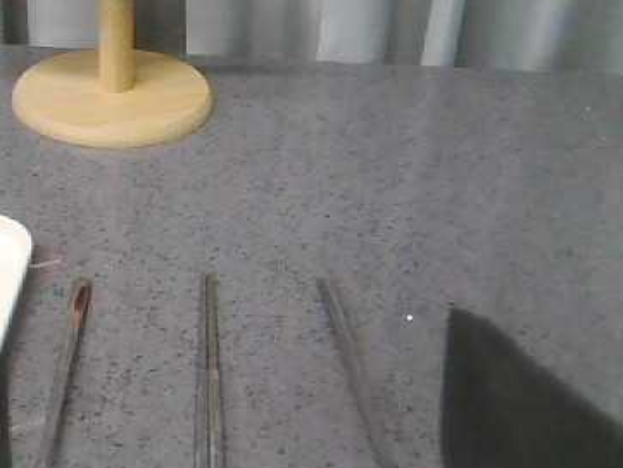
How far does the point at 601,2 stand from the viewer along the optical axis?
747mm

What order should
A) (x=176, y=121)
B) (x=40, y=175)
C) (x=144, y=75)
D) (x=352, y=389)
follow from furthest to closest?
(x=144, y=75)
(x=176, y=121)
(x=40, y=175)
(x=352, y=389)

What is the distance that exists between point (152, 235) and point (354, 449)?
0.582 ft

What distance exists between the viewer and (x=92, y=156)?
55.0 cm

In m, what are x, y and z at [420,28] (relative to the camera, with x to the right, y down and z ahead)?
(0.093, -0.177, 0.736)

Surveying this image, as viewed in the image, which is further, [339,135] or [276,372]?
[339,135]

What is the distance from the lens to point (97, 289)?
443mm

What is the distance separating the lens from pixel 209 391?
39.5 cm

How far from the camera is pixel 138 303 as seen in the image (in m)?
0.44

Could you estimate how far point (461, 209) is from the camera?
552 millimetres

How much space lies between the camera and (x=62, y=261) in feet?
1.50

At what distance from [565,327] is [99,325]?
0.795 feet

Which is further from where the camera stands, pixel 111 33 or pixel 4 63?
pixel 4 63

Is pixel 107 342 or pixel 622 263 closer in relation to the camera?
pixel 107 342

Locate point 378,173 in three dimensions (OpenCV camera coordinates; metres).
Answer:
(0.045, -0.041, 0.578)

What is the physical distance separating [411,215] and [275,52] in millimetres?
251

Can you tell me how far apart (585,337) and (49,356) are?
273mm

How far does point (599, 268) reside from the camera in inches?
20.44

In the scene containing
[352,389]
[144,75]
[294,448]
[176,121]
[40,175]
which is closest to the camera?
[294,448]

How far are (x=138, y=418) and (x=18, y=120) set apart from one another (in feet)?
0.94

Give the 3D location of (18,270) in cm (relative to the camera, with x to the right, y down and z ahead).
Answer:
(-15.6, 2.0, 44.1)

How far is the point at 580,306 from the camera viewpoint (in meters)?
0.49

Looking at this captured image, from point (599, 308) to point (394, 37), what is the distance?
0.34m
